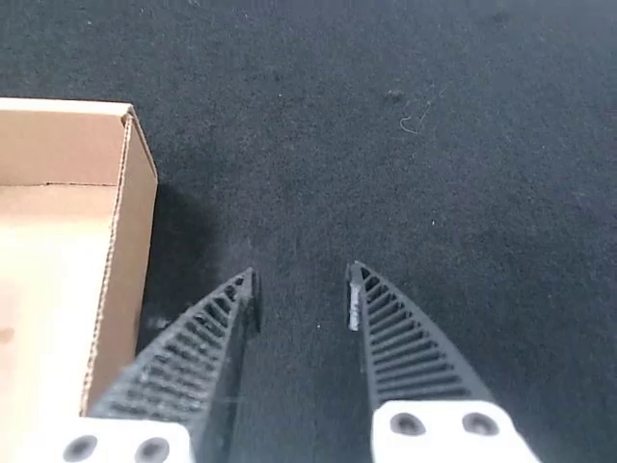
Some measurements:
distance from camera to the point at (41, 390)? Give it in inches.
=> The point at (41, 390) sits about 6.6 inches away.
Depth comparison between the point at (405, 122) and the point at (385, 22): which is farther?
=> That's the point at (385, 22).
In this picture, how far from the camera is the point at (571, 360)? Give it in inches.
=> I'd say 7.5 inches.
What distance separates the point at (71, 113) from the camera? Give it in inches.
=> Close to 6.7 inches.
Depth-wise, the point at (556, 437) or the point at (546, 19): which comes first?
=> The point at (556, 437) sits closer.
